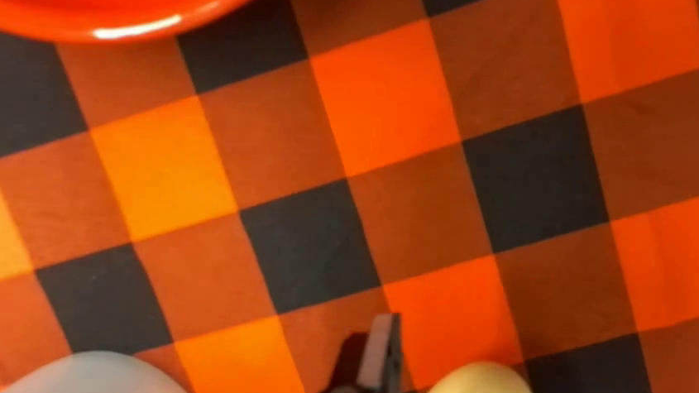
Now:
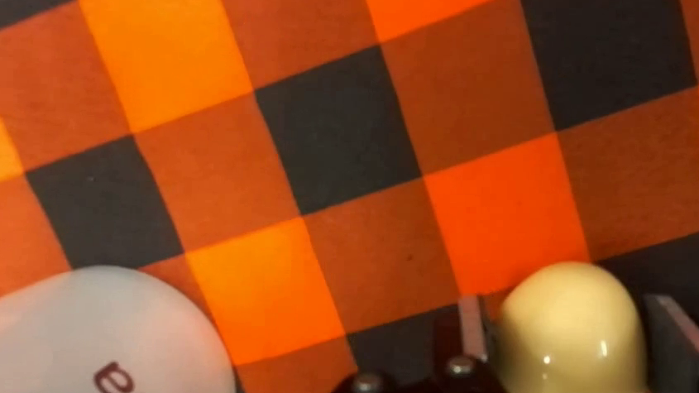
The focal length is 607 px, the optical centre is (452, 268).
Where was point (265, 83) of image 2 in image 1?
[248, 205]
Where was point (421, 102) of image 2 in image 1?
[381, 226]
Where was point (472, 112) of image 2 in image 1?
[424, 235]
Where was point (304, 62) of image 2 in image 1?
[282, 190]
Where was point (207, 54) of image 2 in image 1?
[199, 179]
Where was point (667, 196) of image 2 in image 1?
[586, 309]
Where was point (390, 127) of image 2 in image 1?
[355, 245]
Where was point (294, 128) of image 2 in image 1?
[273, 243]
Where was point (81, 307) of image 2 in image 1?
out of view
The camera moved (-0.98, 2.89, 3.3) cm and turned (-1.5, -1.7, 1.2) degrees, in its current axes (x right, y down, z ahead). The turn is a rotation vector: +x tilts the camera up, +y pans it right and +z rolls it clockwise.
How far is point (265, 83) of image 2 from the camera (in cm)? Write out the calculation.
Match in image 1: (248, 205)
Lens distortion: small
Without the rotation = (248, 205) rotated by (1.5, 1.7, -1.2) degrees = (266, 194)
Shift in y = 194 - 83 = 111 px
Pixels from centre = 194 - 268 = -74 px
Depth = (focal length * move down - pixels from centre * move ahead) / shift = (607 * 2.89 - (-74) * 3.3) / 111 = (1754.23 - (-244.2)) / 111 = 1998.43 / 111 = 18.0 cm
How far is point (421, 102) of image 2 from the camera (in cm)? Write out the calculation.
Match in image 1: (381, 226)
Lens distortion: small
Without the rotation = (381, 226) rotated by (1.5, 1.7, -1.2) degrees = (398, 211)
Shift in y = 211 - 102 = 109 px
Pixels from centre = 211 - 268 = -57 px
Depth = (focal length * move down - pixels from centre * move ahead) / shift = (607 * 2.89 - (-57) * 3.3) / 109 = (1754.23 - (-188.1)) / 109 = 1942.33 / 109 = 17.8 cm
